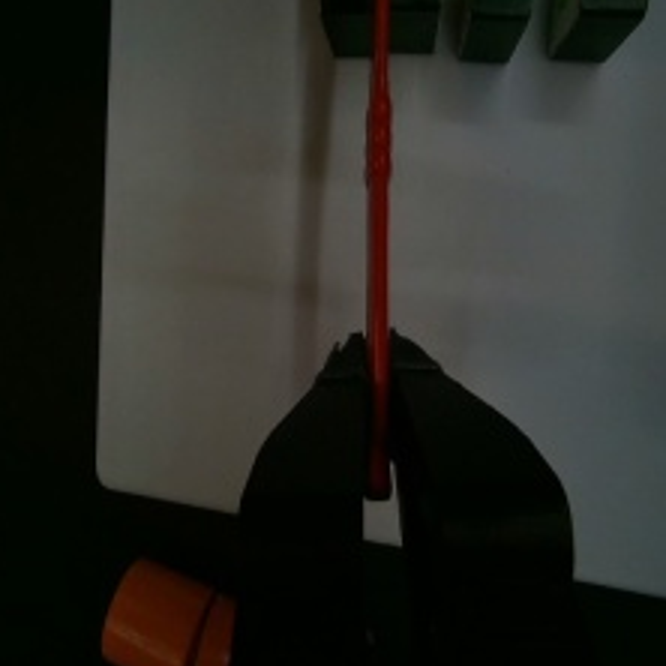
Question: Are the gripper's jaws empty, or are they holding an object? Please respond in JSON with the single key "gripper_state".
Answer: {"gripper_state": "holding an object"}

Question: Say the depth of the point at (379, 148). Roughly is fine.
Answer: 11 centimetres

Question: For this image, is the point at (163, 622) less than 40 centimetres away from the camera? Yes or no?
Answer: yes

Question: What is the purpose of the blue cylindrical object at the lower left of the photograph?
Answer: The cylindrical object is orange, not blue; its purpose is unclear.

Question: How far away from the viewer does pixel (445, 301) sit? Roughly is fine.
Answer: 19 centimetres

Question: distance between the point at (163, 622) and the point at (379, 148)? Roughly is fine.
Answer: 17 centimetres

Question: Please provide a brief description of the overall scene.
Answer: In a dimly lit setting, a dark gripper extends over a pale, flat surface with a rounded corner. Several dark green blocks stand along the top edge of the view, and the surroundings beyond the surface are nearly black.

